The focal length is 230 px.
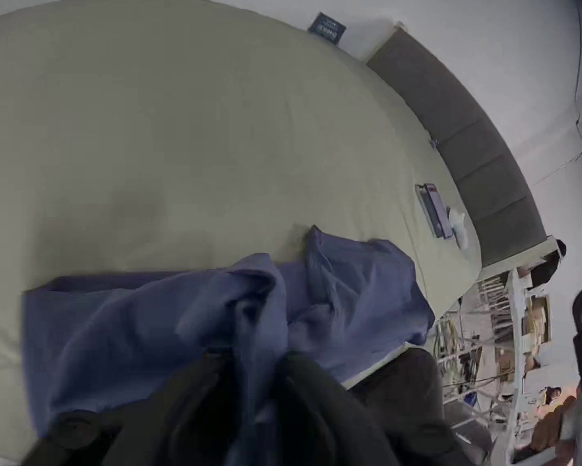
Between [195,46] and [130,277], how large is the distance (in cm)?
41.4

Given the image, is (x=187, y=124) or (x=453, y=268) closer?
(x=187, y=124)

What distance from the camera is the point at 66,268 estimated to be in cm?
11.6

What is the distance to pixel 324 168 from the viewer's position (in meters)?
0.33

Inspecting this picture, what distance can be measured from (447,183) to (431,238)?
36.4 cm

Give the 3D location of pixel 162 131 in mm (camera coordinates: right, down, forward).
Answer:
(-135, -113, 207)

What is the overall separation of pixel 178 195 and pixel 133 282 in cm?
9.0

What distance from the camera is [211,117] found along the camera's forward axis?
0.828 ft

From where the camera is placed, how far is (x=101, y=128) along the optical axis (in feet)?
0.55

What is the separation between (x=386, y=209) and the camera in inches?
15.54

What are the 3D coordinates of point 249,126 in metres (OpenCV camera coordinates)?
(-0.051, -0.142, 0.282)

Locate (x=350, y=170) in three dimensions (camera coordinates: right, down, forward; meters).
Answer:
(0.101, -0.105, 0.374)

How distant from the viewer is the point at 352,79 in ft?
2.13

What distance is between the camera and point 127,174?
0.559 feet

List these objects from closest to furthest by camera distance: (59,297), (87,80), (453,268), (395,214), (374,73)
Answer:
(59,297), (87,80), (395,214), (453,268), (374,73)

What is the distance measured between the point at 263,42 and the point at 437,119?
71.6 centimetres

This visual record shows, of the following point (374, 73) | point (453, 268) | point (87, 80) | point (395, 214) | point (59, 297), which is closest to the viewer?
point (59, 297)

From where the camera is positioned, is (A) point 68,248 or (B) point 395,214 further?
(B) point 395,214

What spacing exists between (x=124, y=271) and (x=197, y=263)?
0.06 m

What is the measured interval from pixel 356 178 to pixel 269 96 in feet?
0.65

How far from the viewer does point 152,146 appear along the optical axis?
195 mm

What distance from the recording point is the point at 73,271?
0.12 meters

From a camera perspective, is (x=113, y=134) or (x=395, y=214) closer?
(x=113, y=134)
